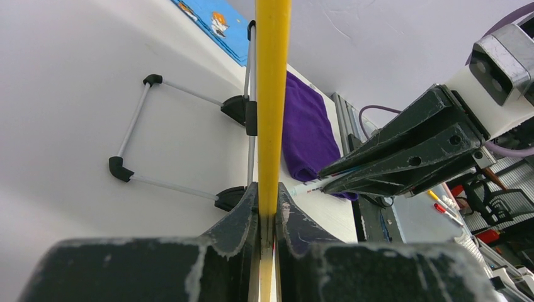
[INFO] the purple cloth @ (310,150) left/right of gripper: right
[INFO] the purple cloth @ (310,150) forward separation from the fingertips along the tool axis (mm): 207
